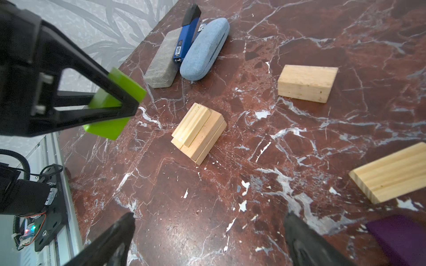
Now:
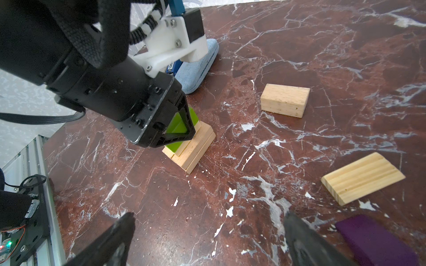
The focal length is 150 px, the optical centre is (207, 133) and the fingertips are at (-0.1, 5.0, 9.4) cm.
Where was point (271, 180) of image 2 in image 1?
[289, 173]
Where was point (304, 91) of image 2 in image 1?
[330, 71]
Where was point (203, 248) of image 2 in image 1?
[215, 242]
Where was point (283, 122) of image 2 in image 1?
[303, 109]
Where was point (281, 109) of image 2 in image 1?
[301, 93]
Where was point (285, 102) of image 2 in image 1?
[307, 84]
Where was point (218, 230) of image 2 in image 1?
[230, 225]
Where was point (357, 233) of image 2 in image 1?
[392, 236]
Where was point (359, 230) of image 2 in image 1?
[396, 232]
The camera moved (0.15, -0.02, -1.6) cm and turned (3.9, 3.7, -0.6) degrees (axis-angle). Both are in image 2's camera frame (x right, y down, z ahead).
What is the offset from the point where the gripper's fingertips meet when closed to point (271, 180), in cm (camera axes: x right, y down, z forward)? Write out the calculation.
Same point in image 1: (289, 173)
Lens distortion: small
Corrected for the turn = (289, 173) rotated by (-3.9, -3.7, 0.6) degrees = (278, 183)
Disparity in x = 278 − 271 = 7 px, too small to triangulate
Depth by eye ≈ 19.6 cm
Right of the camera ≈ 8.4 cm
Down from the camera ≈ 5.7 cm
From the fingertips = (right, down, depth) − fingertips = (8.4, 5.7, 19.6) − (-0.1, 5.0, 9.4) = (8.5, 0.7, 10.2) cm
Between the fingers? no
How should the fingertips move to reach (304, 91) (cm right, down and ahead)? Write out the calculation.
Same point in image 1: (330, 71)
Lens distortion: small
Corrected for the turn = (330, 71) rotated by (-3.9, -3.7, 0.6) degrees = (312, 86)
Disparity in x = 312 − 304 = 8 px, too small to triangulate
Depth by eye ≈ 21.0 cm
Right of the camera ≈ 13.6 cm
Down from the camera ≈ -5.6 cm
From the fingertips = (right, down, depth) − fingertips = (13.6, -5.6, 21.0) − (-0.1, 5.0, 9.4) = (13.7, -10.6, 11.6) cm
Between the fingers? no
